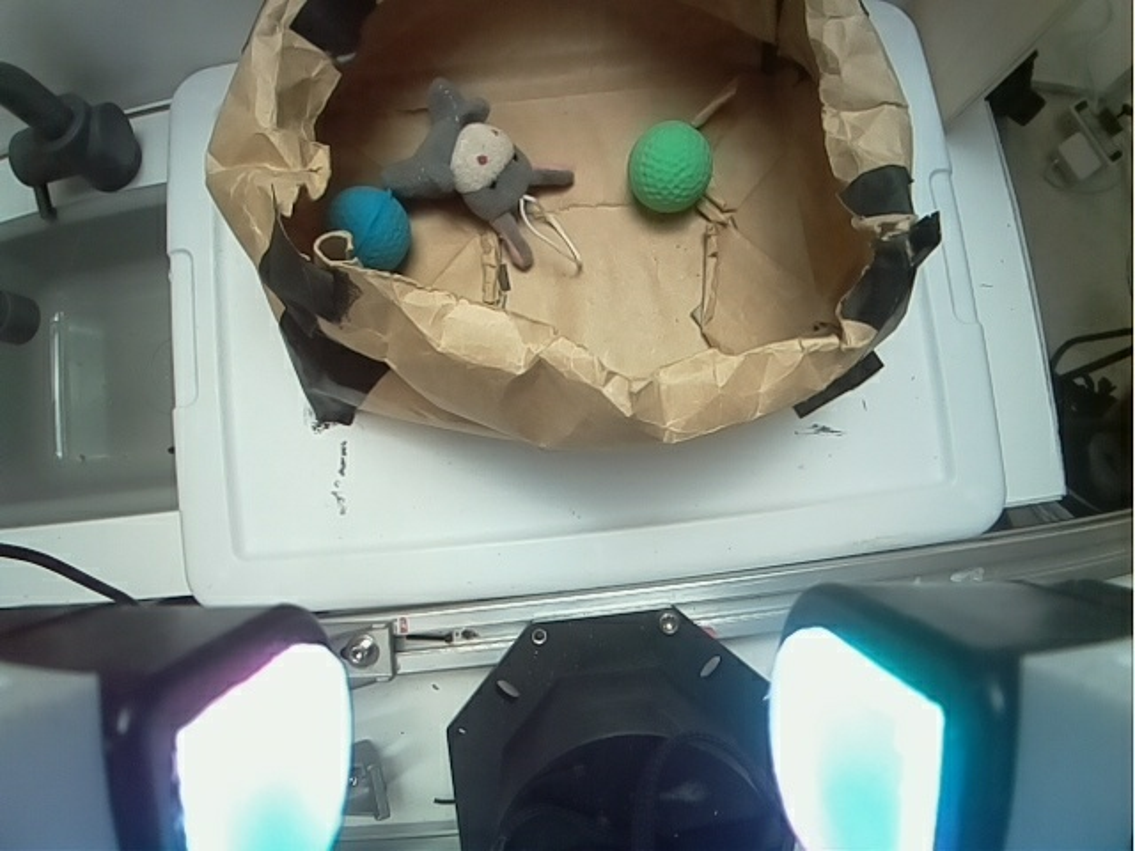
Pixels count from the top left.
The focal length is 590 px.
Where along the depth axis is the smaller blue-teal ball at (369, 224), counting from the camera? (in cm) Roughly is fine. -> Approx. 26cm.
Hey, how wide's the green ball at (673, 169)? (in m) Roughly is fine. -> Approx. 0.04m.
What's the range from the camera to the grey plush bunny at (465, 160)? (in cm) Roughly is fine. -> Approx. 26cm.
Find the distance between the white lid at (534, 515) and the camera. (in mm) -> Approx. 278mm.
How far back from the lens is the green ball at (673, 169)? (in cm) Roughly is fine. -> Approx. 27cm.
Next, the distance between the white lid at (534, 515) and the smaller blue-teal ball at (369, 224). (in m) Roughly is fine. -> Approx. 0.15m.
